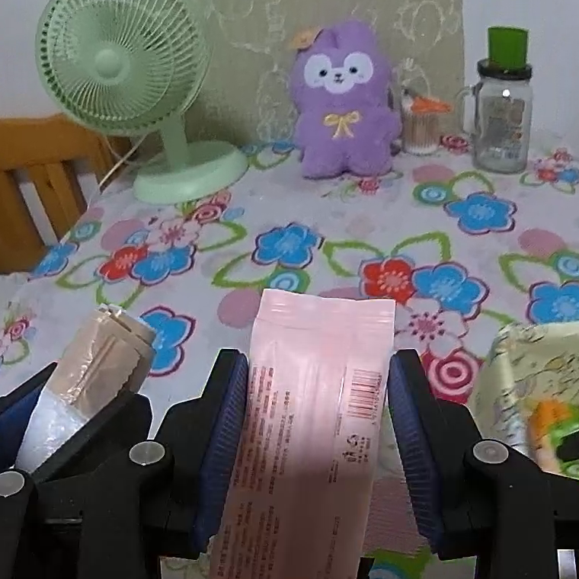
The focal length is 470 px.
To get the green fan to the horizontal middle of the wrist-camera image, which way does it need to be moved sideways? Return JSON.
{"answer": "right"}

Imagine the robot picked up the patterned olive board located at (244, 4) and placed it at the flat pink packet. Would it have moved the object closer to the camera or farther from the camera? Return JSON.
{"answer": "closer"}

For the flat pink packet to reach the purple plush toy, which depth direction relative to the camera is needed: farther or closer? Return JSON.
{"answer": "farther"}

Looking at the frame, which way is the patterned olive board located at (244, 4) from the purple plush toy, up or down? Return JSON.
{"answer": "up"}

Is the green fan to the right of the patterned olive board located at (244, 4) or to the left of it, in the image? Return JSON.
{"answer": "left"}

